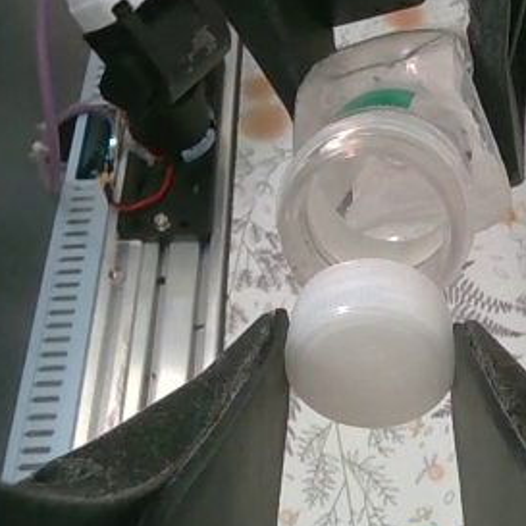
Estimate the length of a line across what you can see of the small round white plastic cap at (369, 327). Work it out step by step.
True size ≈ 3.2 cm
Endpoints: (369, 261), (369, 426)
Size in the image = 426 − 261 = 165 px
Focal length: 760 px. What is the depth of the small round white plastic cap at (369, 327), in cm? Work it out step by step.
Distance from the camera = focal length × true size / size in the image = 760 × 3.2 / 165 = 14.7 cm
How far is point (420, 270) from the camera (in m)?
0.161
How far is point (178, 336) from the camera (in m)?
0.528
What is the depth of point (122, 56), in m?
0.498
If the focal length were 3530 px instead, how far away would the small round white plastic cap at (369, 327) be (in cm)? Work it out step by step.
Distance from the camera = focal length × true size / size in the image = 3530 × 3.2 / 165 = 68.5 cm
